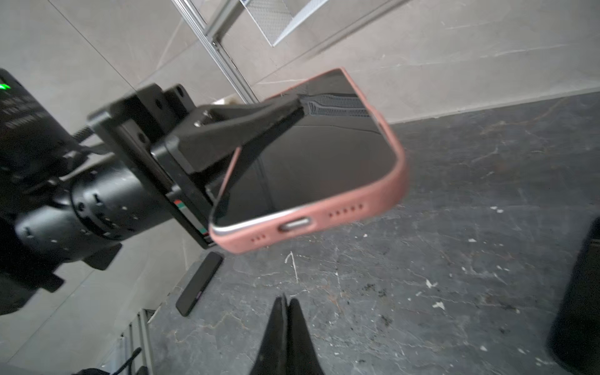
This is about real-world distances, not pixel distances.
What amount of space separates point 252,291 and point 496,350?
1.171 feet

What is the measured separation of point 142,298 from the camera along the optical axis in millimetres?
647

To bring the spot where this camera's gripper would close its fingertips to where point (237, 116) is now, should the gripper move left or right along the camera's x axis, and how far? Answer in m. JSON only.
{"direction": "left", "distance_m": 0.034}

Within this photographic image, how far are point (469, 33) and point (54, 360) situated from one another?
44.55 inches

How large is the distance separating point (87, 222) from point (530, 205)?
0.44 metres

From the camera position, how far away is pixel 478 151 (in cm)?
34.0

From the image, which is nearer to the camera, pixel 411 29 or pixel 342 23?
pixel 411 29

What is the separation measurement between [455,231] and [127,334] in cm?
81.8

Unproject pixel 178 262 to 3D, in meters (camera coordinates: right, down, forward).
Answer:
(-0.361, 0.233, 0.704)

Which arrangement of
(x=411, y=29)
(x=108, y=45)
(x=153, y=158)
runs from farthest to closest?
(x=108, y=45), (x=411, y=29), (x=153, y=158)

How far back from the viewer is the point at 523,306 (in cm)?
20.8

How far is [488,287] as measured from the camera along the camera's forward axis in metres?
0.23

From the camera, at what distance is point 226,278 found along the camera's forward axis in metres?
0.50

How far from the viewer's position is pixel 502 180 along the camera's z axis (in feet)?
0.96

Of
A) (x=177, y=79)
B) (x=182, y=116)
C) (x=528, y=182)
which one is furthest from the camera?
(x=177, y=79)

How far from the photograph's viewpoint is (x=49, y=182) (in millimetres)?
133

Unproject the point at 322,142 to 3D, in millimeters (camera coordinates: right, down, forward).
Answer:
(15, -18, 88)

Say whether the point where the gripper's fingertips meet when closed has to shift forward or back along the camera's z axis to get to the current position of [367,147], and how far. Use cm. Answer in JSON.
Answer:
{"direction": "back", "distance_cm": 2.3}

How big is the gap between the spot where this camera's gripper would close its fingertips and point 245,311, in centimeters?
36.6

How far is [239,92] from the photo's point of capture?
0.79 meters

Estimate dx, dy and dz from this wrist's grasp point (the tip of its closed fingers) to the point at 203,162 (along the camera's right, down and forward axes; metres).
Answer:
(-0.046, -0.064, 0.024)

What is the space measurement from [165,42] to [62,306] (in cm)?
73.9

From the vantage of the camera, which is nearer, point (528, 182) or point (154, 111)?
point (154, 111)

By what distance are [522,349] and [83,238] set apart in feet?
1.20

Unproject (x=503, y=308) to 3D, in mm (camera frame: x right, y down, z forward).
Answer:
(222, 115, 215)

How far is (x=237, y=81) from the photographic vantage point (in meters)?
0.77

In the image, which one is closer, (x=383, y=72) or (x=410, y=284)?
(x=410, y=284)
